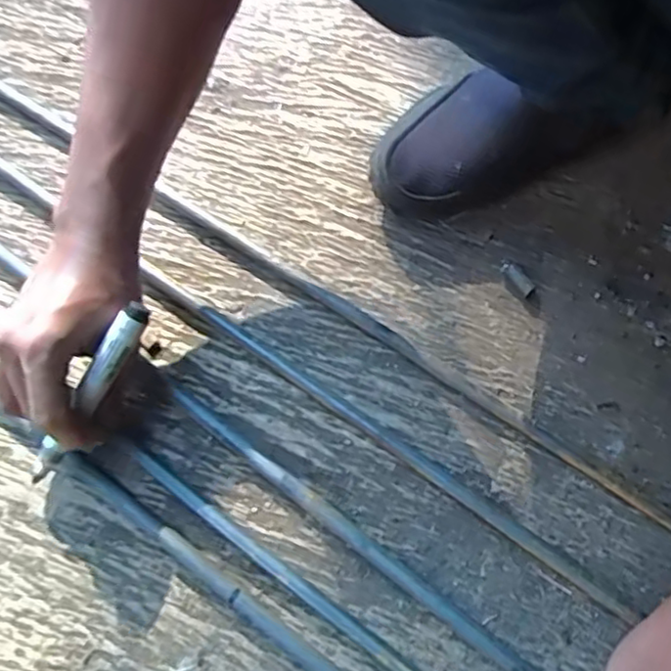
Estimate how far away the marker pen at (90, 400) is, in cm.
39.5
